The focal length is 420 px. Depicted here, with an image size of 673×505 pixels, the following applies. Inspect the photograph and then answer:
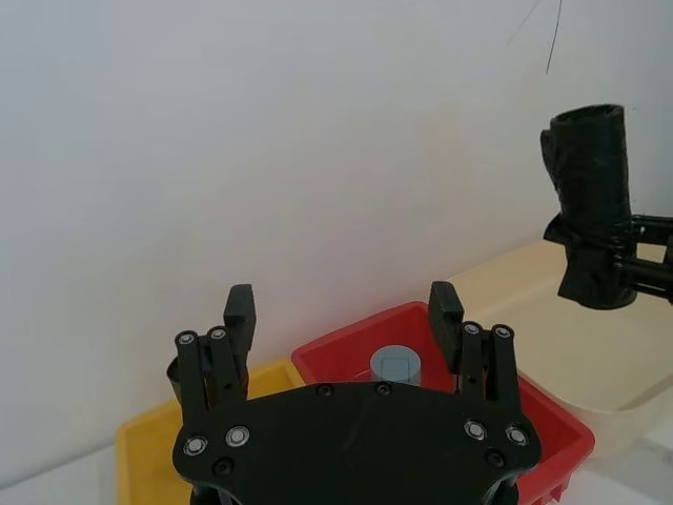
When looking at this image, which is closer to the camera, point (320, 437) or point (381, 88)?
point (320, 437)

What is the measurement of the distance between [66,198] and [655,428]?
2.093 feet

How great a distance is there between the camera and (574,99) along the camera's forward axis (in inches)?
24.60

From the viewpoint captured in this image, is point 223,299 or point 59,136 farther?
point 223,299

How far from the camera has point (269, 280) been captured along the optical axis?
482mm

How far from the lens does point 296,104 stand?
0.43m

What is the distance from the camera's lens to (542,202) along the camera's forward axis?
67.5cm

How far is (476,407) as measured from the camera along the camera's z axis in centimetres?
11.9

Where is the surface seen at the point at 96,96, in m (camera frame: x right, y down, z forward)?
(-0.201, -0.133, 0.345)

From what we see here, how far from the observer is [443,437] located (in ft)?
0.36

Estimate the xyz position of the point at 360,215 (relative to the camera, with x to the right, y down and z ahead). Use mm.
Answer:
(30, -48, 512)

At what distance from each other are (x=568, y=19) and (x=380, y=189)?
1.184 ft

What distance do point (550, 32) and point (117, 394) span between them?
27.75 inches

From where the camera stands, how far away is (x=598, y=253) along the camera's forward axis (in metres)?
0.29

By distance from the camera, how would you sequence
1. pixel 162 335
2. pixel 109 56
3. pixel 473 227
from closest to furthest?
pixel 109 56, pixel 162 335, pixel 473 227

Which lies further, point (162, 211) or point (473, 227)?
point (473, 227)

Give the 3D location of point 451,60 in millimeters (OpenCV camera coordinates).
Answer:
(140, -234, 497)

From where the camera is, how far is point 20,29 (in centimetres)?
31.0

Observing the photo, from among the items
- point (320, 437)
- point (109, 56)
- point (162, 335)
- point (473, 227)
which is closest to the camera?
point (320, 437)

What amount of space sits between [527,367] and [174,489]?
1.424 feet

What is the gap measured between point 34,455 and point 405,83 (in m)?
0.57

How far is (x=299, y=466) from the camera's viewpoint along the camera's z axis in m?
0.10

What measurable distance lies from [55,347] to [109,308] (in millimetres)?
61
